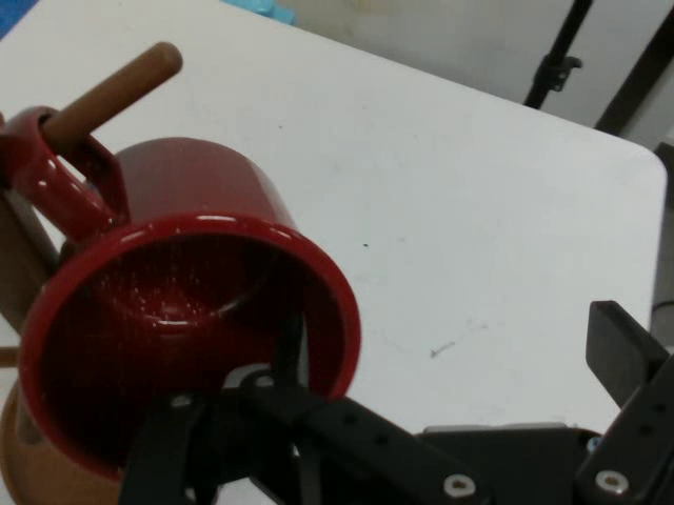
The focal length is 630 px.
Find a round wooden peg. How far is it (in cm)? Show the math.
Location: (111, 93)
Opposite edges: (49, 142), (177, 48)
Size in pixels = √((177 − 49)² + (142 − 48)²) = 159 px
Physical size ≈ 4.6 cm
Depth = focal length × physical size / size in pixels = 630 × 4.6 / 159 = 18.2 cm
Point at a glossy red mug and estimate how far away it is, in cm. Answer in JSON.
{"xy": [190, 306], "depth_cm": 26.5}
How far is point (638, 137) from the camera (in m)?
1.102
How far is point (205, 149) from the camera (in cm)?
22.7
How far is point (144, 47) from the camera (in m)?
0.577
